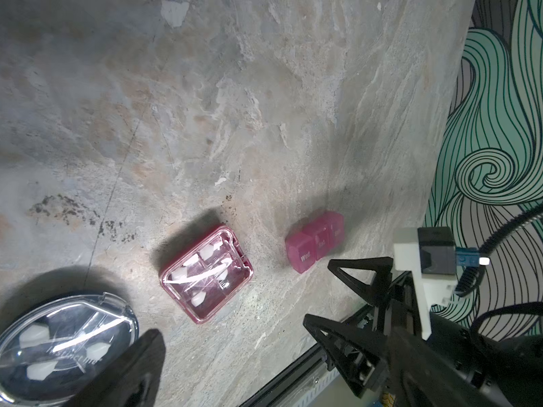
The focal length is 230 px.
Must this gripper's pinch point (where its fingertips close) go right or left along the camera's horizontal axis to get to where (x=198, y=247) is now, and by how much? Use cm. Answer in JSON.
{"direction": "left", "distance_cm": 6.3}

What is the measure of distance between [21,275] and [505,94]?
765 millimetres

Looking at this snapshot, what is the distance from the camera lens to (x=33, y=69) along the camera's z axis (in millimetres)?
126

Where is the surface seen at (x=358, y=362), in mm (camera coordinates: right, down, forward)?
(85, 144, 217)

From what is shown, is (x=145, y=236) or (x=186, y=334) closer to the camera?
(x=145, y=236)

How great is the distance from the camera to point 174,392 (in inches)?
9.25

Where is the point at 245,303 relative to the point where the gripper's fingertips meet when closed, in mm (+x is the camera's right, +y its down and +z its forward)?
(-32, 56, 168)

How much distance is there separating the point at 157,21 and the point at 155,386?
0.626 ft

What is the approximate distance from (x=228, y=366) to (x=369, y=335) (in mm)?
171

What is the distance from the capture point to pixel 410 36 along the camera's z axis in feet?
1.08

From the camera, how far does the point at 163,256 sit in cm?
19.3

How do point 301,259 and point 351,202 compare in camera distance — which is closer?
point 301,259

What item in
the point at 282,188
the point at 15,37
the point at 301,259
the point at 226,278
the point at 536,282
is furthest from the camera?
the point at 536,282

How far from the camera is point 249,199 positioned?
0.753 feet

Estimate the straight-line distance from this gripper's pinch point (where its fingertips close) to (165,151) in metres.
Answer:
0.14

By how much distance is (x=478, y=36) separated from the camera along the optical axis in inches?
19.23

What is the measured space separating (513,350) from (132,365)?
26.6cm

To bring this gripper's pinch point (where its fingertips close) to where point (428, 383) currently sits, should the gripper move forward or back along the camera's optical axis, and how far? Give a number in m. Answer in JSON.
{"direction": "back", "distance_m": 0.026}

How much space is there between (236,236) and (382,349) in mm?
157

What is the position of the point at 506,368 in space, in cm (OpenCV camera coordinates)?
(18.6, 12.2, 17.4)

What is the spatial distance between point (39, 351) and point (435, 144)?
64.1cm

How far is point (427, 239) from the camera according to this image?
18.9 centimetres

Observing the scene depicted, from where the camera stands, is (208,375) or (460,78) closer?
(208,375)

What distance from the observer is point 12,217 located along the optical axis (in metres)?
0.14

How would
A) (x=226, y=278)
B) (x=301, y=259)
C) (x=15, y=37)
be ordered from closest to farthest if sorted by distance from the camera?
(x=15, y=37) < (x=226, y=278) < (x=301, y=259)

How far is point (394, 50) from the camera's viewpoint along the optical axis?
0.31m

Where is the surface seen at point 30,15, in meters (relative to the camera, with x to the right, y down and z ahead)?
(-0.124, -0.091, 0.121)
